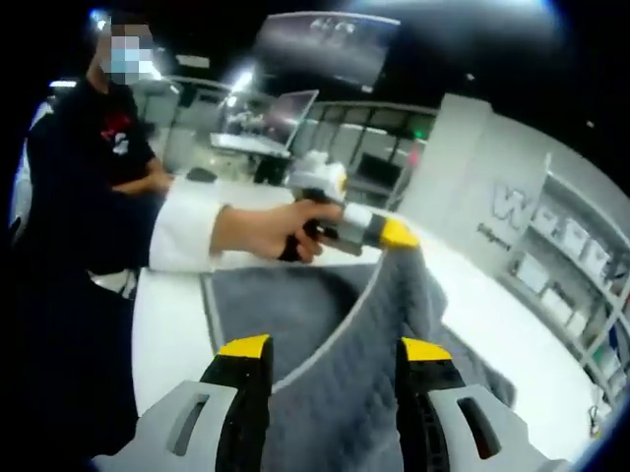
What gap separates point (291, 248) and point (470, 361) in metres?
0.336

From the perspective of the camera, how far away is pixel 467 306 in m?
0.422

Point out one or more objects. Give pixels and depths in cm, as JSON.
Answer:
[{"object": "towel", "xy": [325, 334], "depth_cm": 22.1}, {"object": "tabletop", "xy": [167, 334], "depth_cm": 14.4}]

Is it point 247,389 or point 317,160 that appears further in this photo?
point 317,160

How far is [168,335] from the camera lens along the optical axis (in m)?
0.144

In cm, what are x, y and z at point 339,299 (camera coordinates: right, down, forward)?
(1.7, 7.8, 28.7)

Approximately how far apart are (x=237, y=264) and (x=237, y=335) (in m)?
0.134

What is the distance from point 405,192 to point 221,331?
2.978 metres

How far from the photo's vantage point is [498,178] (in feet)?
5.780

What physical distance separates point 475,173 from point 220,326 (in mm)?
2805

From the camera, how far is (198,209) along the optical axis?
0.205 meters

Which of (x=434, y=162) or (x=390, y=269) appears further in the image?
(x=434, y=162)

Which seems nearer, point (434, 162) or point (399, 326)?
point (399, 326)

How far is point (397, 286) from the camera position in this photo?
22.9 cm

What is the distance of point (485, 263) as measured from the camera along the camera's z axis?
1.944 meters

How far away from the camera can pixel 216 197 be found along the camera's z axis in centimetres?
47.3

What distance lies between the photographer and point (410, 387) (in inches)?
2.50

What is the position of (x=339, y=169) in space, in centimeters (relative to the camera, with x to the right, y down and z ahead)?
(1.7, -10.9, 29.3)
